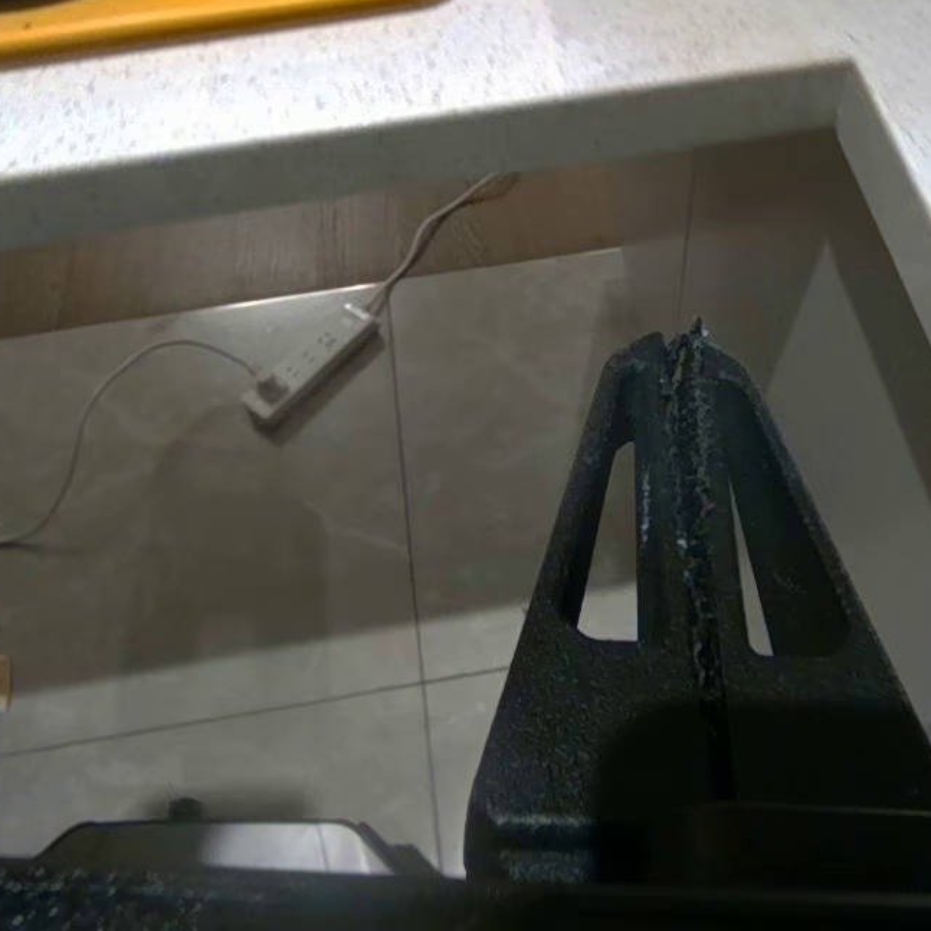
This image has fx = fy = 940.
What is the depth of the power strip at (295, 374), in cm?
128.0
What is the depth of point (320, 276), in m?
1.366
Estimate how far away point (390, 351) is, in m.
1.294
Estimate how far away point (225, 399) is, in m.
1.260
